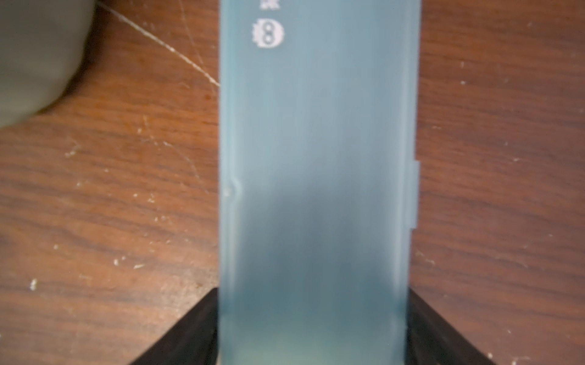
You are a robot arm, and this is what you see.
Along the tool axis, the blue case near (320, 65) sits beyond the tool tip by 0.03 meters.
